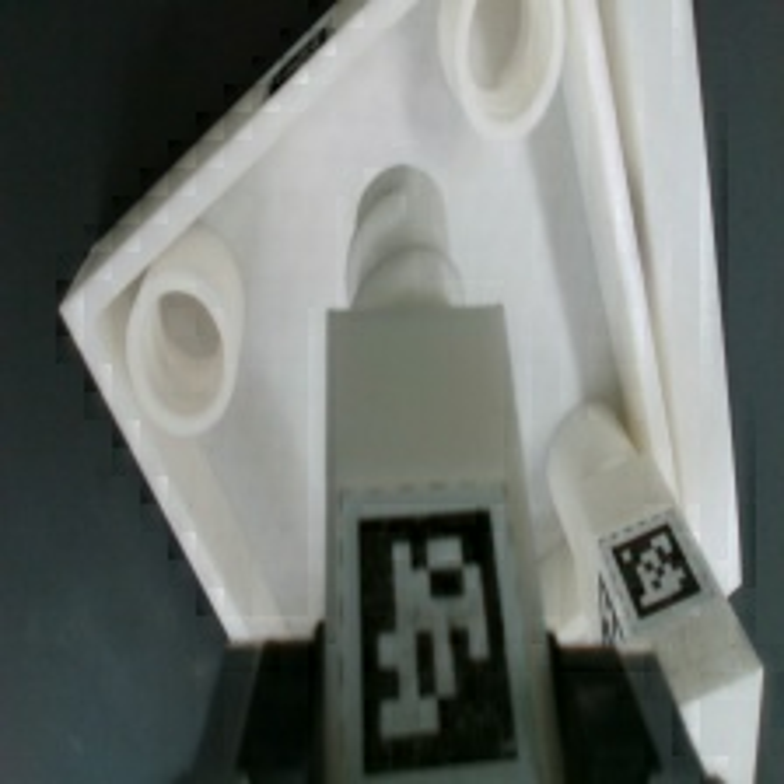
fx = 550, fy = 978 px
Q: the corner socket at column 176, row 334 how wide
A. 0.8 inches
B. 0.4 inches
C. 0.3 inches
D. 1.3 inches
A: D. 1.3 inches
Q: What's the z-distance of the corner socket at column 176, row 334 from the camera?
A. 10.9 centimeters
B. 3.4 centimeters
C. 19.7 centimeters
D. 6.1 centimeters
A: C. 19.7 centimeters
